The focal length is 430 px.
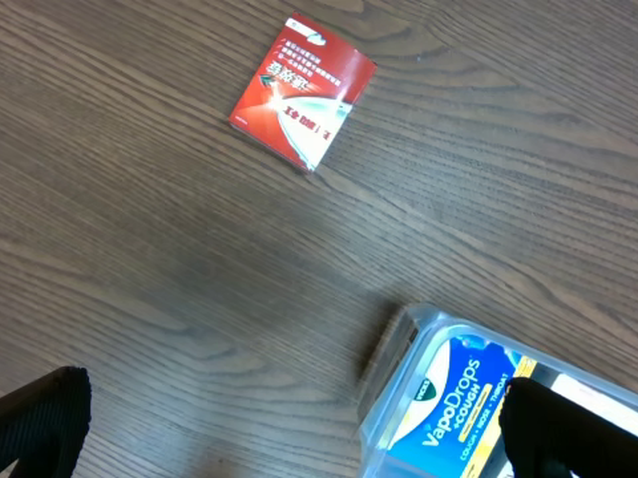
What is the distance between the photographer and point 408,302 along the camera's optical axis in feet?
1.14

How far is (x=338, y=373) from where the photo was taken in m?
0.35

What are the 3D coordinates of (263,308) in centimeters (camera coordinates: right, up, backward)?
(-4.4, -5.5, -34.0)

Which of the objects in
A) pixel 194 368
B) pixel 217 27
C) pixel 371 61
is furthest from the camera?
pixel 194 368

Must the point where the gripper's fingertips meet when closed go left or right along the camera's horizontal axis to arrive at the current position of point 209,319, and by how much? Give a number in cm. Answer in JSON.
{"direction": "left", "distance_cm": 8.1}

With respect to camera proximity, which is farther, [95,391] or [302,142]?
[95,391]

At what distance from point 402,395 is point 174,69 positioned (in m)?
0.29

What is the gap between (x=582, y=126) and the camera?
341 millimetres

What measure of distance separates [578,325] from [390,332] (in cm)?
15.2

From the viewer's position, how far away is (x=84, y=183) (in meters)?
0.33

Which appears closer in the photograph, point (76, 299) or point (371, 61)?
point (371, 61)

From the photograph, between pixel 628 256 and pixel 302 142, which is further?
pixel 628 256

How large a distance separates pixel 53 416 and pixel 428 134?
311 millimetres

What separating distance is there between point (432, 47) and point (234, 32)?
0.15 m

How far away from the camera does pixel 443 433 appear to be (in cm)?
30.8

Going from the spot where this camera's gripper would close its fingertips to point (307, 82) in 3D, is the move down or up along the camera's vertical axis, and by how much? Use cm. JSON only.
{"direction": "up", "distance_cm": 14.0}

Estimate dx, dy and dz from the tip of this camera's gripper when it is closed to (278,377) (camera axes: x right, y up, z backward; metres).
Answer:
(-0.027, -0.078, -0.251)

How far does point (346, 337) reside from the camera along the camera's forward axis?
34.6 centimetres

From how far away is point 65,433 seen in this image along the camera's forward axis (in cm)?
8.3

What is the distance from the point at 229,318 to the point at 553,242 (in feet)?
0.86

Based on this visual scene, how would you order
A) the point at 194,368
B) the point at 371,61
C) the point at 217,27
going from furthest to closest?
the point at 194,368 → the point at 217,27 → the point at 371,61

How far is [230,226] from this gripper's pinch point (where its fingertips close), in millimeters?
250

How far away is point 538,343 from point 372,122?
22.0cm

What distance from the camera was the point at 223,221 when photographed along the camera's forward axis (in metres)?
0.33

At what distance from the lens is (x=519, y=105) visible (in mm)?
337

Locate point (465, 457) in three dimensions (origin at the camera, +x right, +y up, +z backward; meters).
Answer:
(0.104, -0.155, -0.310)

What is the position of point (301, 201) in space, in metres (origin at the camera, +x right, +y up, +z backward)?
(-0.014, 0.029, -0.335)
